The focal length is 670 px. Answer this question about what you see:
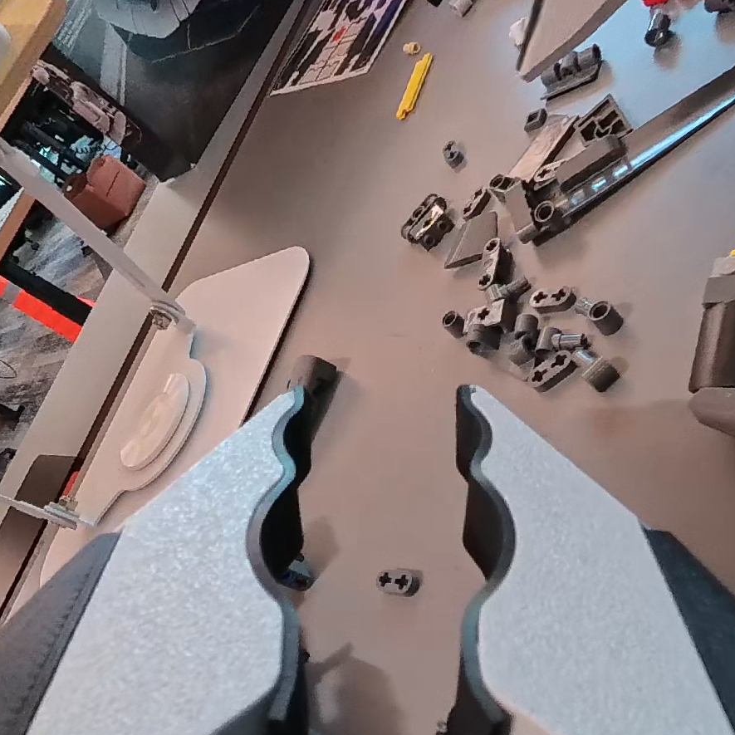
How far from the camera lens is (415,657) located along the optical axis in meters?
0.187

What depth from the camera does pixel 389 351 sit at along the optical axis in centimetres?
28.0

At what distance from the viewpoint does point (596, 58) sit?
28.1 cm

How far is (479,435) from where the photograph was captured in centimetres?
11.7

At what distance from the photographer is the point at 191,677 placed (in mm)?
68

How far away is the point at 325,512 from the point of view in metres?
0.252

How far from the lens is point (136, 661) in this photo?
0.071m

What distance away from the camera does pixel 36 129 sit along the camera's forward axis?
14.988 feet

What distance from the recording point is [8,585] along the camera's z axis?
17.63 inches
